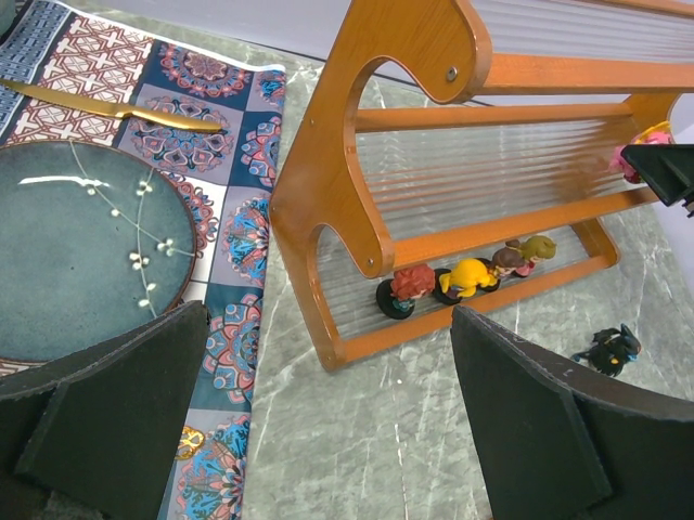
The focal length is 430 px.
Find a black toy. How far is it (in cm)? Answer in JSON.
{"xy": [618, 347], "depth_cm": 52.5}
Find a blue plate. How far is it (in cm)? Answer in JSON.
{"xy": [98, 233], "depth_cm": 38.6}
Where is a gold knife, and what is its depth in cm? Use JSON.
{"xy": [121, 111], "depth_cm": 45.4}
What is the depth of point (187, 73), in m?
0.514
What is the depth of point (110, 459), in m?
0.088
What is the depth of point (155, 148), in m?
0.454
